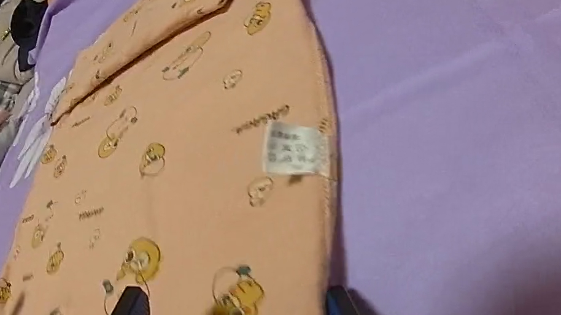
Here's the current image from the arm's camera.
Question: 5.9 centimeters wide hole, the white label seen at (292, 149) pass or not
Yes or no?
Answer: Yes

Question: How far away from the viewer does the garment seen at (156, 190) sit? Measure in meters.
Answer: 0.205 meters or so.

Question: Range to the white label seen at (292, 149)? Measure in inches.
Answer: Somewhere near 5.4 inches.

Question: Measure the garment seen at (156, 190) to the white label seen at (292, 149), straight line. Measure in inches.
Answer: It comes to 3.7 inches.

